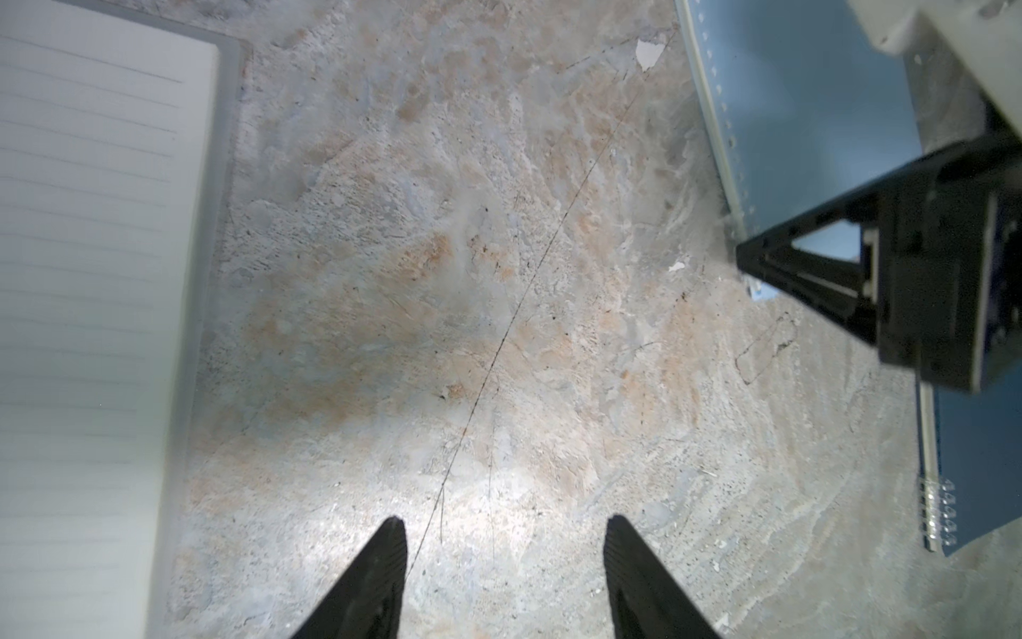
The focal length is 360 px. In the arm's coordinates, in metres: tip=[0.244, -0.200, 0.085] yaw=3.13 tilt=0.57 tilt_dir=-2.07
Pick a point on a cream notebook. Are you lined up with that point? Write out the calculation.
Cream notebook: pixel (108, 85)
Where the gripper would land: (458, 444)
Gap right in the picture ≈ -0.131 m
Gap up in the picture ≈ 0.134 m
Picture right, in the arm's axes = (cos(yaw), sin(yaw)) = (cos(3.13), sin(3.13)) = (-1.000, 0.012)
Picture up, in the arm's axes = (-sin(yaw), cos(yaw)) = (-0.012, -1.000)
Move = gap right · picture right + gap up · picture up = -0.131 · (-1.000, 0.012) + 0.134 · (-0.012, -1.000) = (0.129, -0.136) m
Target = tip + move = (0.244, -0.200) + (0.129, -0.136) = (0.373, -0.336) m
Distance to move = √(0.129² + (-0.136)²) = 0.187 m
Lined up (within 0.02 m)? 0.187 ≥ 0.02, so no
